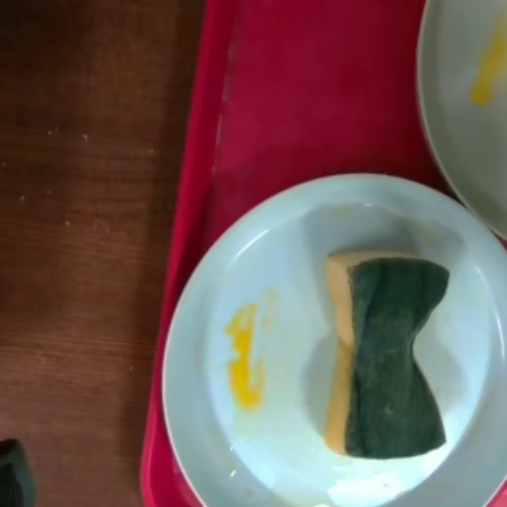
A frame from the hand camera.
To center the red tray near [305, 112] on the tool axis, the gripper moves 9 mm to the right and 38 mm up.
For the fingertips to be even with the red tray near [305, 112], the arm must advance 192 mm.
